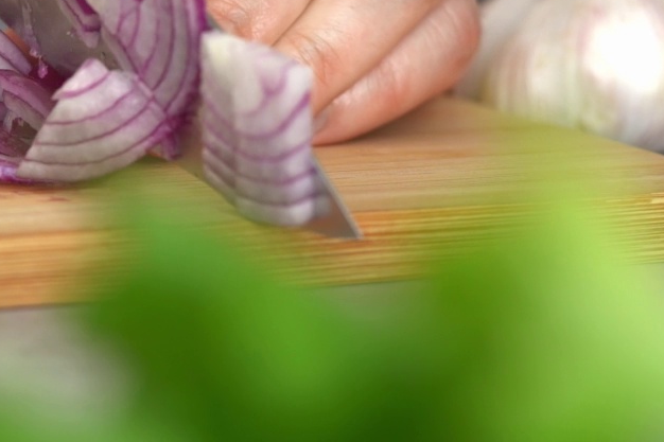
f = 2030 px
What would the onion slice seen at (258, 129) measure tip to tip?
~0.04 m.
Would you mind estimating how wide the onion slice seen at (258, 129) is?
~0.02 m.
